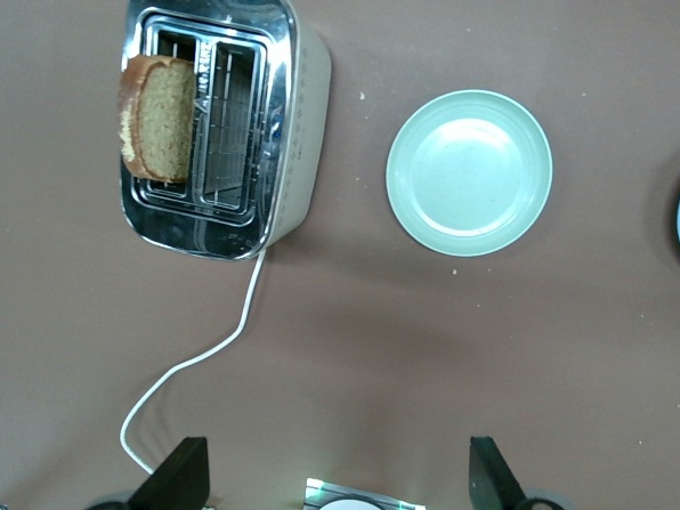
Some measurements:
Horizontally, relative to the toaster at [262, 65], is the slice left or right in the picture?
left

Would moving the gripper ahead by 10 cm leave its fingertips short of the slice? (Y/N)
Y

